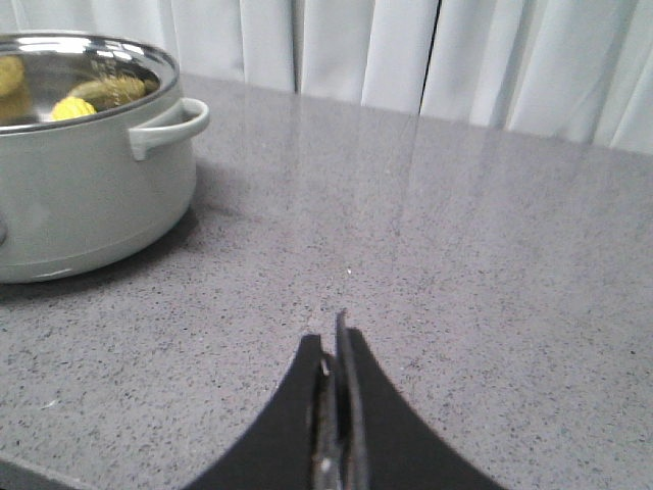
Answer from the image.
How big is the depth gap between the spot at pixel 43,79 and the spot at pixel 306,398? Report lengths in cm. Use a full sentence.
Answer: With the spot at pixel 306,398 set to zero depth, the spot at pixel 43,79 sits at 40.7 centimetres.
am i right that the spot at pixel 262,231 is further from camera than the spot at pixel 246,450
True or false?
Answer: true
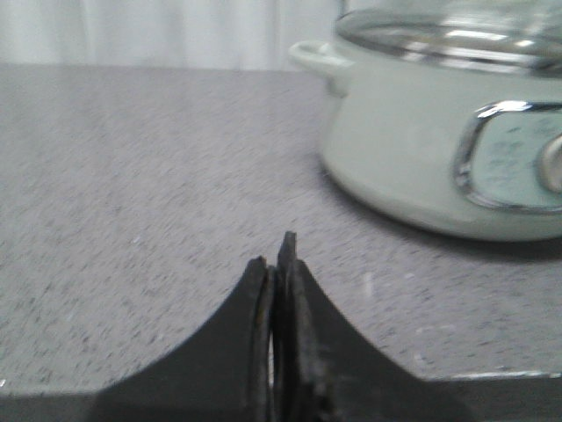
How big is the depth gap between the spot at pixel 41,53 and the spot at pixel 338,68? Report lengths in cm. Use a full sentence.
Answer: With the spot at pixel 338,68 set to zero depth, the spot at pixel 41,53 sits at 42.0 centimetres.
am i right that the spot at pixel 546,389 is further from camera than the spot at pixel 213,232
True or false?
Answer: false
